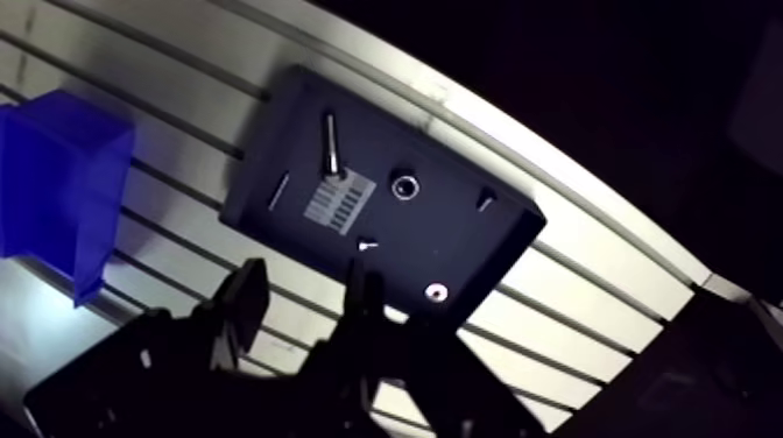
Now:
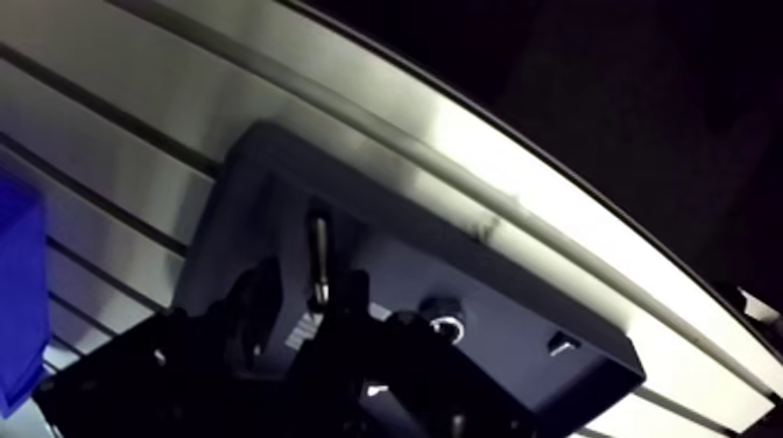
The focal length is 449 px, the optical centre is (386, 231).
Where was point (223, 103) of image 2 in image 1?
[273, 56]
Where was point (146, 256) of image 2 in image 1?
[210, 163]
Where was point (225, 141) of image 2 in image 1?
[273, 78]
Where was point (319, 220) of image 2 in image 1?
[329, 116]
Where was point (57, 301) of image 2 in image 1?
[127, 214]
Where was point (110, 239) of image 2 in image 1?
[183, 153]
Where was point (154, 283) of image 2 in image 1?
[214, 184]
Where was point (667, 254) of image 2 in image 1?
[550, 141]
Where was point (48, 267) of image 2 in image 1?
[125, 184]
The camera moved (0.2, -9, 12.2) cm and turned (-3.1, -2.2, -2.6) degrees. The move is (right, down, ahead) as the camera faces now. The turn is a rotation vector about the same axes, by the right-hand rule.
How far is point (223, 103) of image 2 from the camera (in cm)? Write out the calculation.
In image 1: (273, 56)
Lens distortion: too large to triangulate
Depth by eye ≈ 16.1 cm
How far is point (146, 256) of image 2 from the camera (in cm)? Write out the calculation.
In image 1: (210, 163)
Lens distortion: too large to triangulate
Depth by eye ≈ 20.6 cm
